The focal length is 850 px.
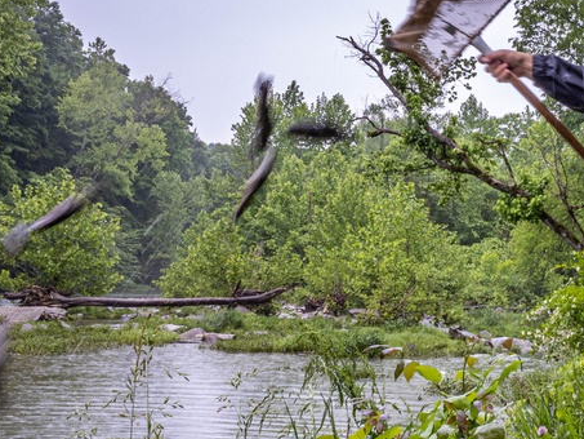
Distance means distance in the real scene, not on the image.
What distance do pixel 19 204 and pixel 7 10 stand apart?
7622 millimetres

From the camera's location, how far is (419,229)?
96.1 ft

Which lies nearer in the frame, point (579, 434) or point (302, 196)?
point (579, 434)

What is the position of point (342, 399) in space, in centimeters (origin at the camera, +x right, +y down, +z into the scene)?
(15, 53, 251)

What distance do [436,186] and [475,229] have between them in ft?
110

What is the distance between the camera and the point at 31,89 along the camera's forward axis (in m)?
48.3

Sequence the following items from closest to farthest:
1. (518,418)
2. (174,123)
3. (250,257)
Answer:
(518,418)
(250,257)
(174,123)

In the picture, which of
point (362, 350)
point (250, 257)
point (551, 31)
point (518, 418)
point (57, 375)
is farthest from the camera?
point (250, 257)

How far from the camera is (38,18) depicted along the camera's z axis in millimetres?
60039

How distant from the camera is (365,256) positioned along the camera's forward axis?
27.1 metres

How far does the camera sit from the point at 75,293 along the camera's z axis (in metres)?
26.1

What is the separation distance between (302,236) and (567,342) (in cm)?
3195

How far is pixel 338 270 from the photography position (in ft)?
96.2

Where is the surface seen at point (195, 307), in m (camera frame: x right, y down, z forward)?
(-3.30, 3.12, 30.58)

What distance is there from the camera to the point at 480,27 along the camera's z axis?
324 cm

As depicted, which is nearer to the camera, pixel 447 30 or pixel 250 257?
pixel 447 30

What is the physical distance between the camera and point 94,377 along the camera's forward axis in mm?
13750

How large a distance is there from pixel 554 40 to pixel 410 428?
65.4ft

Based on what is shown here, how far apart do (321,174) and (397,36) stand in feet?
117

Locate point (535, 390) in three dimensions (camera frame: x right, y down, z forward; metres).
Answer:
(1.47, 1.03, 4.95)

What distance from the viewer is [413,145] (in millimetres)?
11992

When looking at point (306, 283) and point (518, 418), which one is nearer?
point (518, 418)

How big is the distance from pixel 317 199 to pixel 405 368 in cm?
3749
